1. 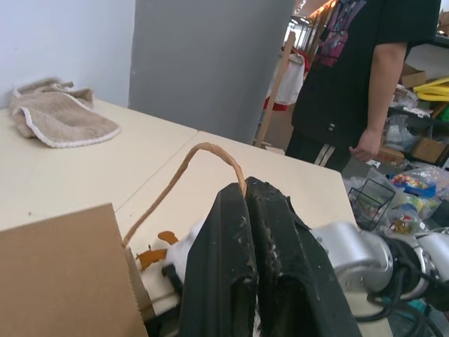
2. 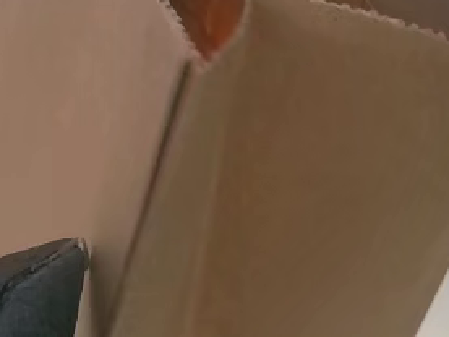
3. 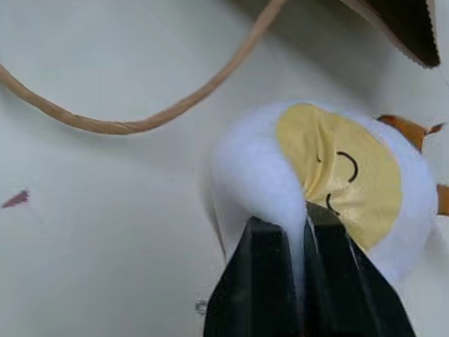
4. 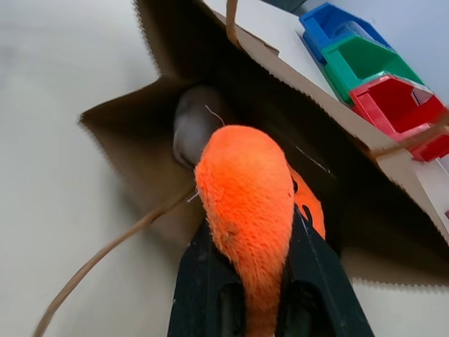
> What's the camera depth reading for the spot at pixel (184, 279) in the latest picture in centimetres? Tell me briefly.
Close to 6.0 centimeters.
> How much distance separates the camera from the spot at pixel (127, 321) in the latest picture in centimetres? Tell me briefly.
Somewhere near 16.1 centimeters.
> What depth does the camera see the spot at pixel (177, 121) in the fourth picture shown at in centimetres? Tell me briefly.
Depth: 19.1 centimeters.
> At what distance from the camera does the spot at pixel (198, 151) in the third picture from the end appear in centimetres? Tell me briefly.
9.1 centimeters.
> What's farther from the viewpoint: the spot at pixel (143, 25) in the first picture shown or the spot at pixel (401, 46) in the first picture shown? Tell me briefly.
The spot at pixel (143, 25) in the first picture shown is farther.
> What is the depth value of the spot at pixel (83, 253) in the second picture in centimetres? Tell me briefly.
It's about 9.3 centimeters away.
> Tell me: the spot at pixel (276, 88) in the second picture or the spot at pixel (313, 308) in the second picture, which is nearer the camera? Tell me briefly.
That's the spot at pixel (276, 88) in the second picture.
